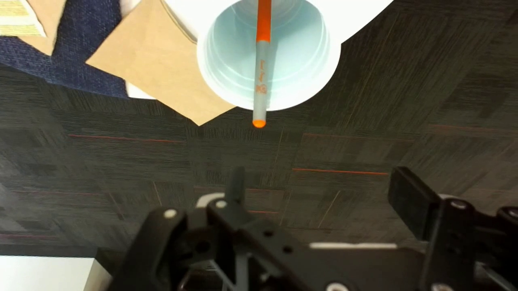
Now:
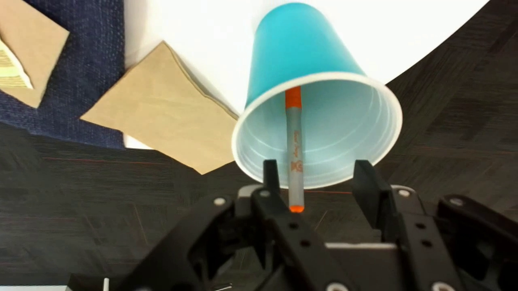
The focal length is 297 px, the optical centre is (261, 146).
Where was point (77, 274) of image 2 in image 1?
[104, 248]
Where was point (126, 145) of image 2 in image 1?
[129, 94]
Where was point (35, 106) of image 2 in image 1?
[49, 54]
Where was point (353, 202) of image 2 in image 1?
[366, 182]
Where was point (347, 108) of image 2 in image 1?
[306, 40]
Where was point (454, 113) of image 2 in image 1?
[470, 89]
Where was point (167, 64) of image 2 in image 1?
[157, 11]
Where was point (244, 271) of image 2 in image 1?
hidden
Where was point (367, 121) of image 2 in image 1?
[319, 46]
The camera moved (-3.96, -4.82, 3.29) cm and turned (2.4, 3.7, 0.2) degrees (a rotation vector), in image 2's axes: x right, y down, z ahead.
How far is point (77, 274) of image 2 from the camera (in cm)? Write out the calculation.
Match in image 1: (104, 248)
Lens distortion: small
With the camera's turn undone = (104, 248) rotated by (-2.4, -3.7, -0.2) degrees = (76, 267)
Parallax in y = 267 - 274 = -7 px, too small to triangulate
Depth ~ 260.8 cm
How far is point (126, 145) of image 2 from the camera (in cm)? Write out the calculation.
Match in image 1: (129, 94)
Lens distortion: small
With the camera's turn undone = (129, 94) rotated by (-2.4, -3.7, -0.2) degrees = (106, 106)
Parallax in y = 106 - 145 = -39 px
Pixels from centre = 106 - 146 = -40 px
Depth = (focal length * move down - pixels from centre * move ahead) / parallax = (297 * (-4.82) - (-40) * 3.29) / (-39) = (-1431.54 - (-131.6)) / (-39) = -1299.94 / (-39) = 33.3 cm
